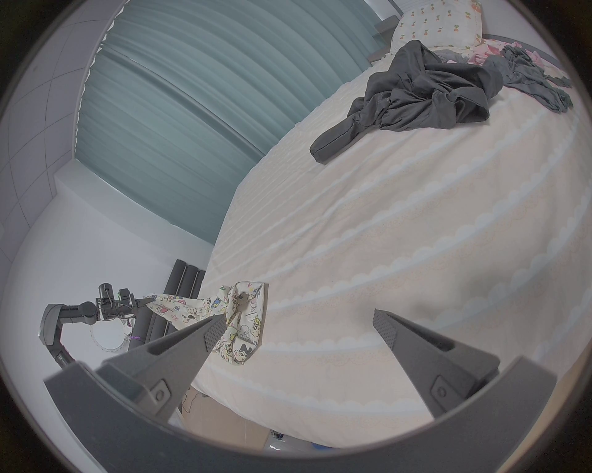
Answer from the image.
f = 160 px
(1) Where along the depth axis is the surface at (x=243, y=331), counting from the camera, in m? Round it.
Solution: 0.28 m
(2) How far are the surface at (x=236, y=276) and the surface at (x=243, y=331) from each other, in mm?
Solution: 223 mm
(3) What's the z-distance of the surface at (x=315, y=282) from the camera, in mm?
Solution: 251 mm
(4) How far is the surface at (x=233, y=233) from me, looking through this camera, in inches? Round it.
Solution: 29 in
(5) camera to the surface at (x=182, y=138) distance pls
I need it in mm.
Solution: 1219 mm
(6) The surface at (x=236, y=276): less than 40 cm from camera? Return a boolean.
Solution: false
